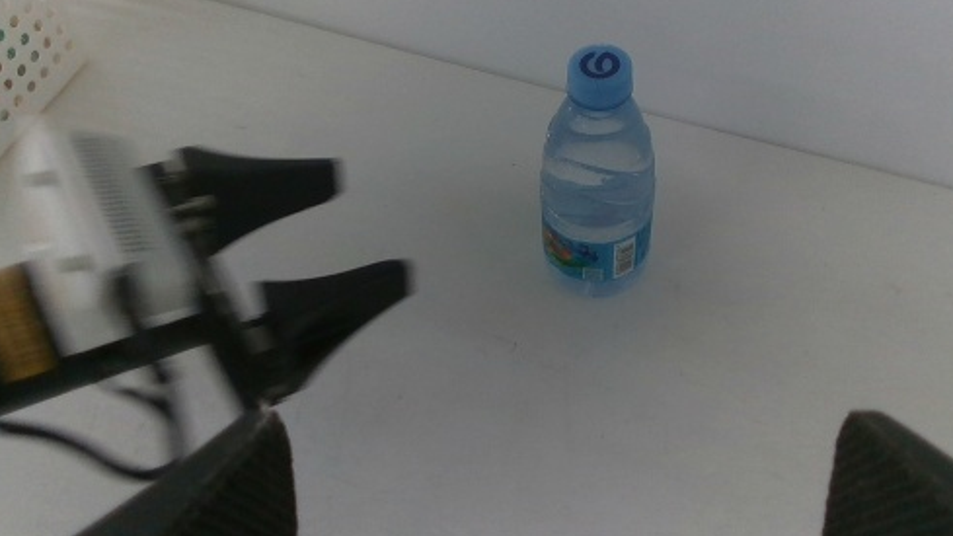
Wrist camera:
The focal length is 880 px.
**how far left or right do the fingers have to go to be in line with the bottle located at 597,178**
I'd say 3.5 centimetres right.

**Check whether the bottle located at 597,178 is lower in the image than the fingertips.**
No.

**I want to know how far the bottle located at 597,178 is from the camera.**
Roughly 44.6 centimetres from the viewpoint.

